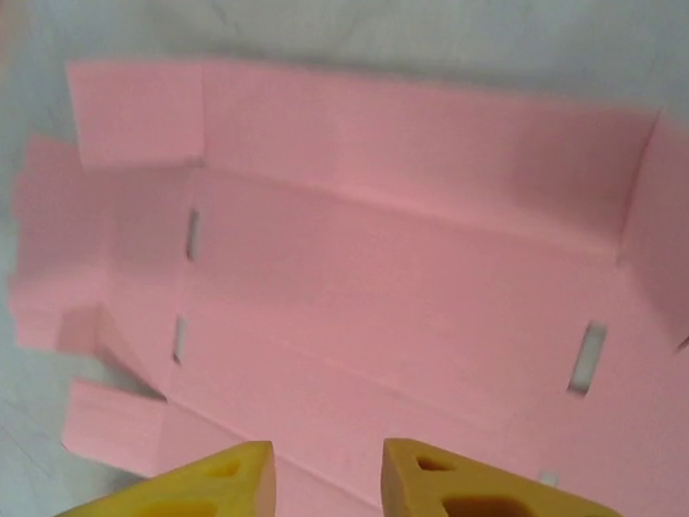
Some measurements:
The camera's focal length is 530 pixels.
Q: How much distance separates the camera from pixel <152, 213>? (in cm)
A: 21.8 cm, roughly.
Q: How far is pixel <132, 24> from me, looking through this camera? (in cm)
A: The depth is 21.5 cm.
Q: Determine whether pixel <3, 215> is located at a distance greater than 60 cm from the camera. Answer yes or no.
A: No.
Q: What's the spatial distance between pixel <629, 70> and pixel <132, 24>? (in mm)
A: They're about 185 mm apart.
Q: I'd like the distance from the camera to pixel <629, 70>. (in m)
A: Its depth is about 0.138 m.
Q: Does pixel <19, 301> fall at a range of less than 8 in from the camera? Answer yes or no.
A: No.
